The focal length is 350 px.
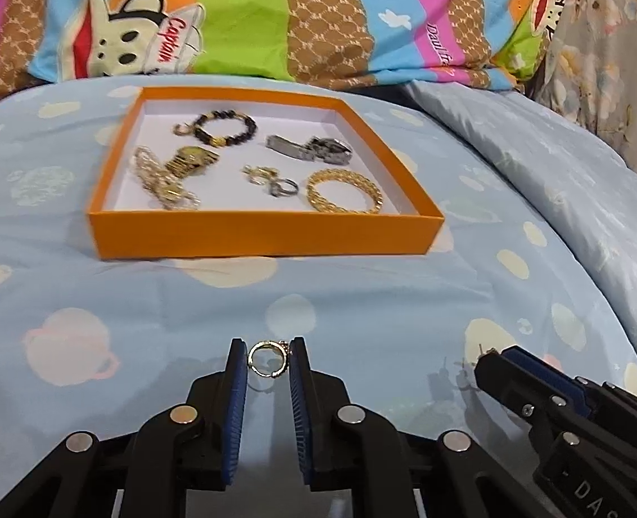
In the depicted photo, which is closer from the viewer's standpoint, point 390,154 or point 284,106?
point 390,154

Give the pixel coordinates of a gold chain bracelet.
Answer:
(343, 191)

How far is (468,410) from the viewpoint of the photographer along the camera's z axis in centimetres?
15.3

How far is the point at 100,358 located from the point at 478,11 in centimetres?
92.2

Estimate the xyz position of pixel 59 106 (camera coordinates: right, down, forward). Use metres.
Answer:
(-0.276, -0.171, 0.272)

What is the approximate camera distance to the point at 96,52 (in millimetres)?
338

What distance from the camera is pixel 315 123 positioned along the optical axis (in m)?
0.348

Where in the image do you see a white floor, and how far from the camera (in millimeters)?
(229,191), 228 millimeters

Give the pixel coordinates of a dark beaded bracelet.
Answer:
(224, 126)

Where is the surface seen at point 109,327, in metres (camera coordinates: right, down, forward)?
(-0.094, 0.032, 0.134)

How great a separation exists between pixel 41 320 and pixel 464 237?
28.6 centimetres

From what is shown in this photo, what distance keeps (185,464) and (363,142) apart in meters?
0.293

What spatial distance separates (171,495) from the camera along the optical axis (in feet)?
0.160

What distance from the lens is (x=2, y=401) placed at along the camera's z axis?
3.52 inches

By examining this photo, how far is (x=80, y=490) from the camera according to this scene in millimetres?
44

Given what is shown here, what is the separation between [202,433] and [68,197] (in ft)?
0.644

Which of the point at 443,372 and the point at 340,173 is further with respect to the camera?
the point at 340,173

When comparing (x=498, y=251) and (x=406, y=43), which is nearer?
(x=498, y=251)

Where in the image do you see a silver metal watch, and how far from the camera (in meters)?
[311,151], 0.279 meters

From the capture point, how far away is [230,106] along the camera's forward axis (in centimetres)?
31.0

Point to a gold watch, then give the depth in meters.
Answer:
[191,159], 0.223 meters

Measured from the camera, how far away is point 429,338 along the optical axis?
178 millimetres
